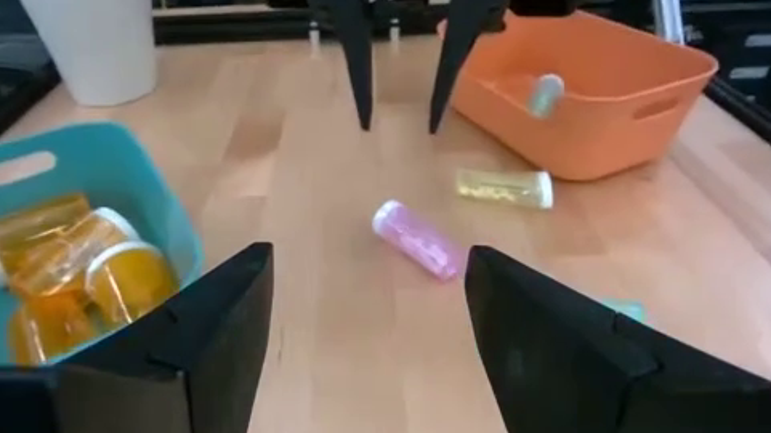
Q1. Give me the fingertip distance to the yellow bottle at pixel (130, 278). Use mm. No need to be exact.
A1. 228 millimeters from the fingertips.

